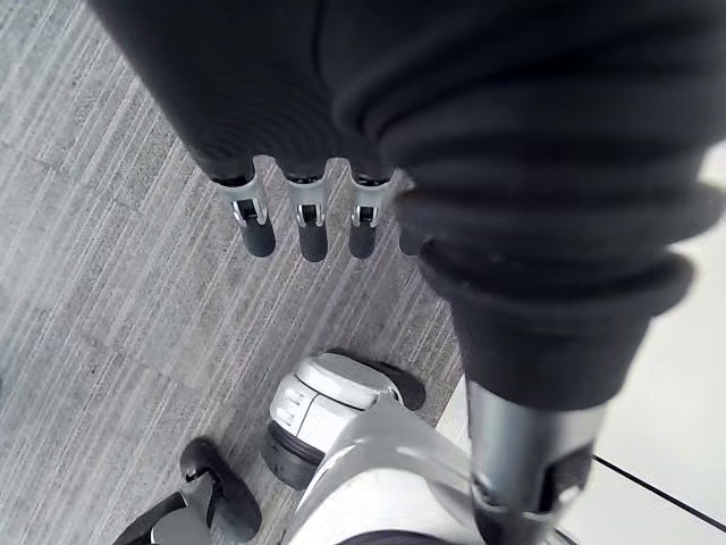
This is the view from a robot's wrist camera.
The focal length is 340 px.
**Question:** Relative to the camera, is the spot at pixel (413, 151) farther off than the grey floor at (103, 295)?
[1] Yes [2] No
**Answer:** 2

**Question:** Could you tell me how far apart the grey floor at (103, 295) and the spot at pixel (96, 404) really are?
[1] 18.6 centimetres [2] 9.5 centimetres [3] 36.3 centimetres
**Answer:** 1

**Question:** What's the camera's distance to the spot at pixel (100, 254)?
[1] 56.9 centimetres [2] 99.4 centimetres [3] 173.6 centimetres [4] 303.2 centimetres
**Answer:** 1

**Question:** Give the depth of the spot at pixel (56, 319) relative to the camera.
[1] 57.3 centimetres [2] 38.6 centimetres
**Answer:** 1

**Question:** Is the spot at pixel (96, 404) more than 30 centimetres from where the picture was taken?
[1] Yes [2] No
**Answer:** 1

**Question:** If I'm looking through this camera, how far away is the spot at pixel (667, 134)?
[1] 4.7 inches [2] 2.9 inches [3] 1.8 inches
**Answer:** 3

